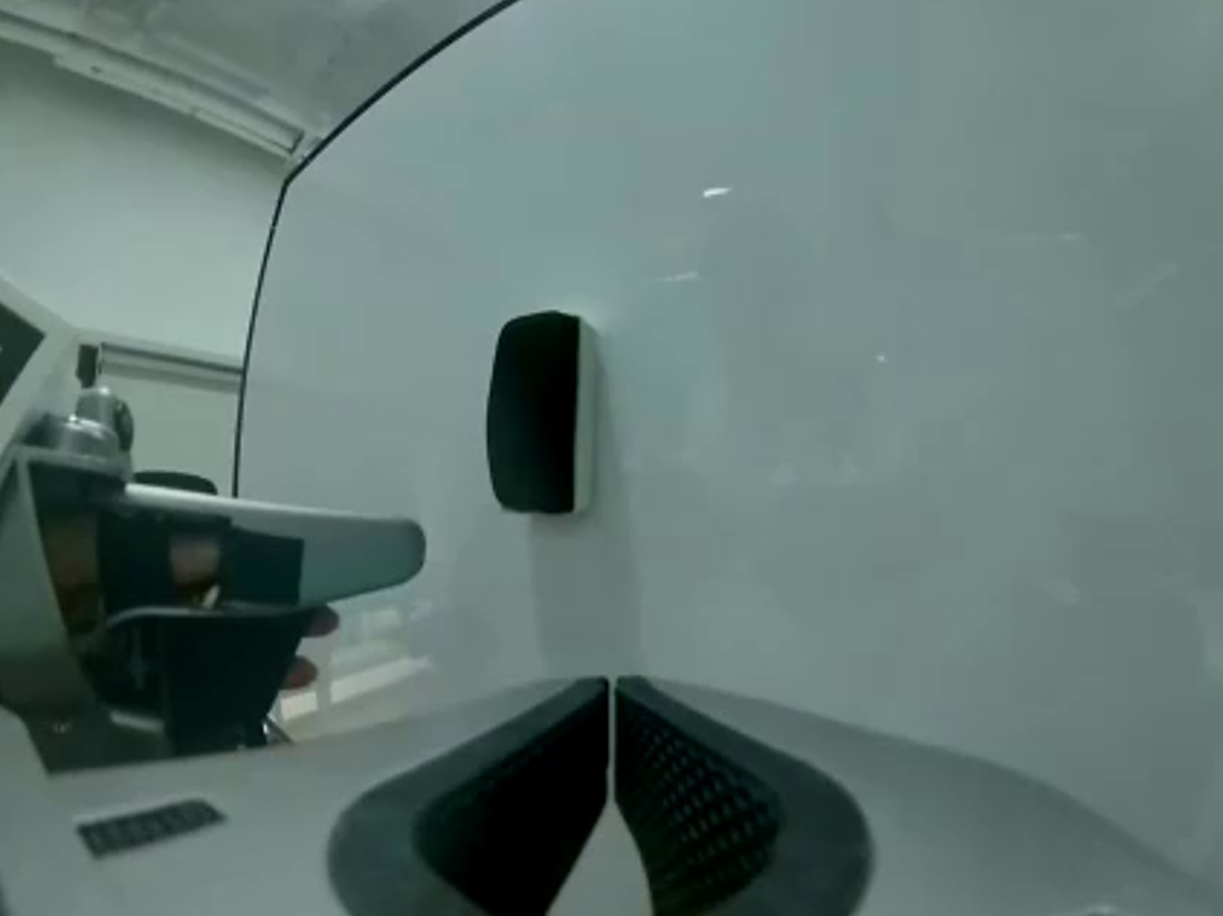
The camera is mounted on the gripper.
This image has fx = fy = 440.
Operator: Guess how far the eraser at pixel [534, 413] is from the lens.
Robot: 21.8 cm
